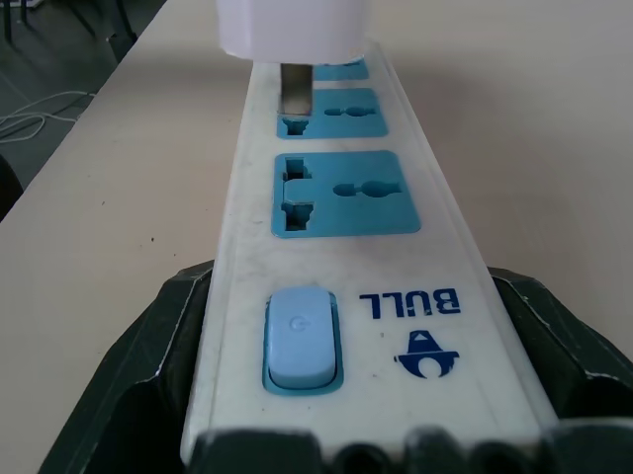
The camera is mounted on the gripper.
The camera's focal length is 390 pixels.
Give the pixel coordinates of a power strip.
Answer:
<341, 246>
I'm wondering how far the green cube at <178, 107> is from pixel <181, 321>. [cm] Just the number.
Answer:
no green cube in this image
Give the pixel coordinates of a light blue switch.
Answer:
<299, 336>
